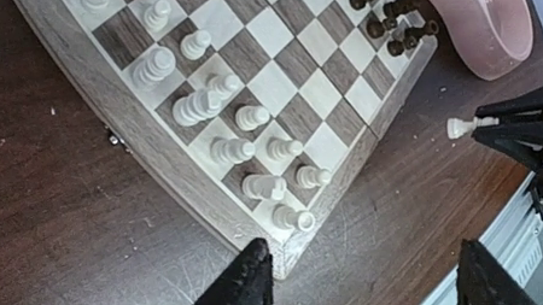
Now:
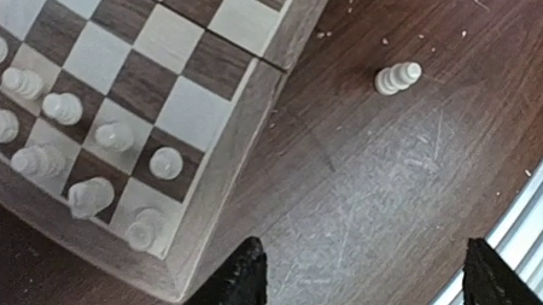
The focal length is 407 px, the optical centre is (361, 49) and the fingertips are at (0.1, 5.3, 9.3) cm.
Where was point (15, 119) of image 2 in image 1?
[197, 110]
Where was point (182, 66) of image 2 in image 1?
[326, 116]
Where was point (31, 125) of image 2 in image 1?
[210, 120]
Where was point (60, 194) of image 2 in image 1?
[221, 179]
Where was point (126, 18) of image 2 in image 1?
[297, 69]
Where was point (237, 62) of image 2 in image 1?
[355, 124]
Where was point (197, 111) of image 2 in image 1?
[328, 148]
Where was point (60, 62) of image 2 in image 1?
[246, 80]
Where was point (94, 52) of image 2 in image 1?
[272, 83]
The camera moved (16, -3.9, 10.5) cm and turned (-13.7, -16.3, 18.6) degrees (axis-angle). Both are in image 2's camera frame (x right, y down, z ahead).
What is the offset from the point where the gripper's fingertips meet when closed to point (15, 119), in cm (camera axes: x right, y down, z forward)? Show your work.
Match in image 1: (197, 110)
Lens distortion: too large to triangulate
Depth ~ 15.9 cm
Right of the camera ~ -18.4 cm
Down from the camera ~ 3.7 cm
From the fingertips = (right, down, depth) - fingertips = (-18.4, 3.7, 15.9) - (0.1, 5.3, 9.3) = (-18.5, -1.6, 6.6) cm
If I closed now, would that point be between the fingertips? no
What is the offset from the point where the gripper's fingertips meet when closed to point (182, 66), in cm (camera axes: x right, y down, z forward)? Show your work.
Match in image 1: (326, 116)
Lens distortion: large, but it mostly cancels out here
Corrected for the turn = (326, 116) rotated by (13.7, 16.3, -18.6) degrees = (449, 8)
Parallax in x = 449 - 182 = 267 px
Pixels from centre = 449 - 361 = 88 px
Depth = (focal length * move right - pixels from centre * move ahead) / parallax = (407 * 16 - 88 * 10.5) / 267 = (6512 - 924) / 267 = 5588 / 267 = 20.9 cm
Right of the camera ~ -9.9 cm
Down from the camera ~ 1.0 cm
From the fingertips = (right, down, depth) - fingertips = (-9.9, 1.0, 20.9) - (0.1, 5.3, 9.3) = (-10.0, -4.3, 11.6) cm
If I closed now, would that point be between the fingertips? no
